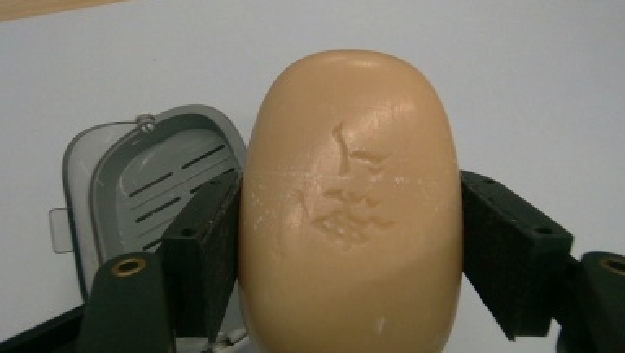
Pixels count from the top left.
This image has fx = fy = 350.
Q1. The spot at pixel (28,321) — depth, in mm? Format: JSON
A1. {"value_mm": 174}

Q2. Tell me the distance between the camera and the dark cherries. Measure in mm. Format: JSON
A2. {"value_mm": null}

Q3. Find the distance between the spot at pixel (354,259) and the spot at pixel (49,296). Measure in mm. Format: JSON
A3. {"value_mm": 185}

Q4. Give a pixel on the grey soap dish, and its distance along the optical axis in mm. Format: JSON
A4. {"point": [139, 179], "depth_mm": 189}

